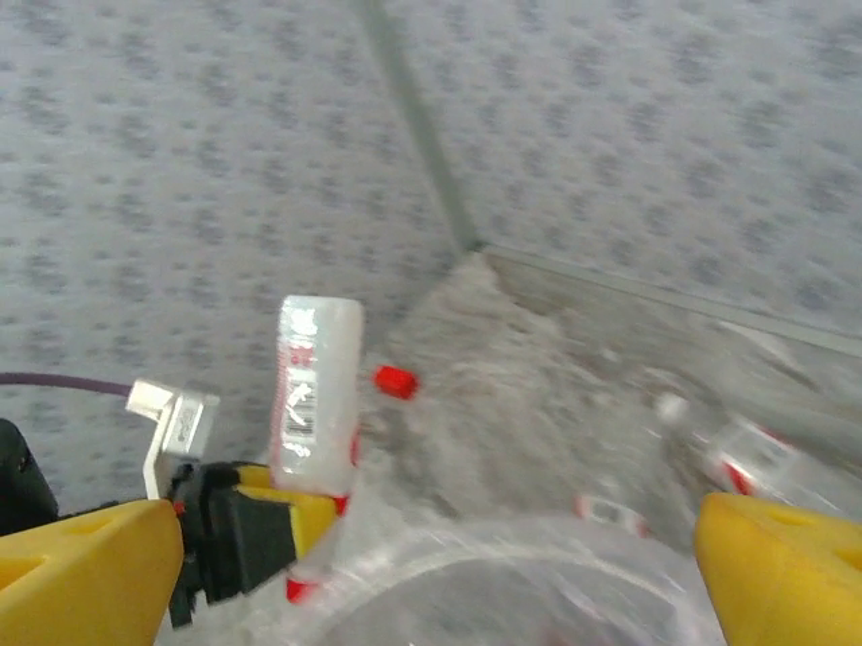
Would the bottle at (315,407) need a longer hook than the red cap at (396,382) to pull it in to the camera?
Options: no | yes
-> no
Of the statements the red cap at (396,382) is nearer or the bottle at (315,407) is nearer, regarding closeness to the lens, which one is an error?
Options: the bottle is nearer | the red cap is nearer
-> the red cap is nearer
